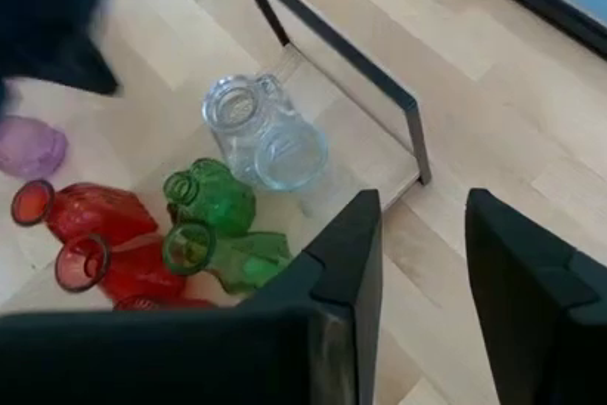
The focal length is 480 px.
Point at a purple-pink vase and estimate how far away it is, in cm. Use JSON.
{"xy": [22, 147], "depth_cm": 51.5}
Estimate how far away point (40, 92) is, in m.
0.60
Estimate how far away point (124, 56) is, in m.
0.59
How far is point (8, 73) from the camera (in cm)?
27.0
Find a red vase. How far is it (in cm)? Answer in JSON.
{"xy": [92, 210], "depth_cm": 38.8}
